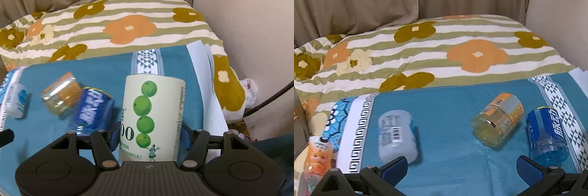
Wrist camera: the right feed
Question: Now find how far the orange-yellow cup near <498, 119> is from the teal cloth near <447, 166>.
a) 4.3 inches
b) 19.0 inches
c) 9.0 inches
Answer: a) 4.3 inches

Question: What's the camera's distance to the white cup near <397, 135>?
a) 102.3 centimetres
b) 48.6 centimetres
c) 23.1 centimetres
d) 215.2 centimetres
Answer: c) 23.1 centimetres

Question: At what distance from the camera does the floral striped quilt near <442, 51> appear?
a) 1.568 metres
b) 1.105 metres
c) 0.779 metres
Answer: c) 0.779 metres

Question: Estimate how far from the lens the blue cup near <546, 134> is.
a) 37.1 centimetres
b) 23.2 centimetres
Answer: b) 23.2 centimetres

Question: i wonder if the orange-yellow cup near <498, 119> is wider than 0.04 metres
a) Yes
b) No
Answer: a) Yes

